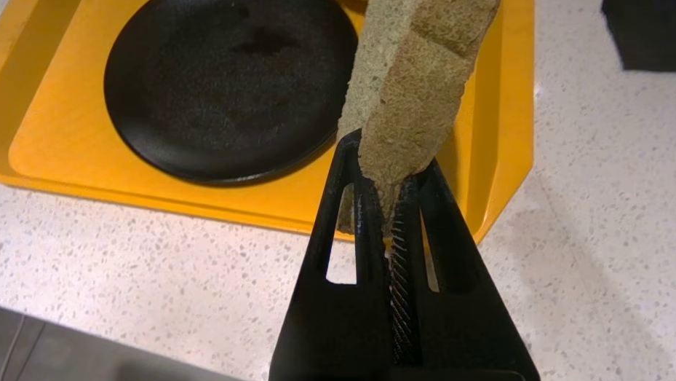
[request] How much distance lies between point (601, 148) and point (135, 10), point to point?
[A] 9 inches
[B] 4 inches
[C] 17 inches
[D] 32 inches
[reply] [C]
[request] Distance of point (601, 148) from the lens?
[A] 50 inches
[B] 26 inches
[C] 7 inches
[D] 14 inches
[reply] [D]
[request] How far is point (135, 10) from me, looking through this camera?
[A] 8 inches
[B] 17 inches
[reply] [B]
